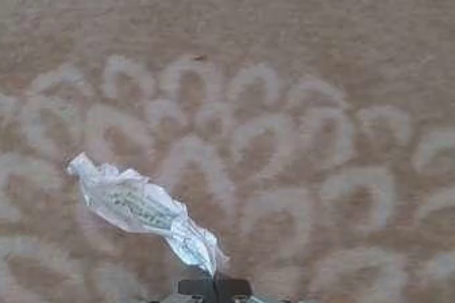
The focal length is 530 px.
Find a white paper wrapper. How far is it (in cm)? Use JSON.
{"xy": [132, 203], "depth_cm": 25.6}
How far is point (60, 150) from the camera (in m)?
0.296
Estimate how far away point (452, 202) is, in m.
0.286
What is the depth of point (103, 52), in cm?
37.3
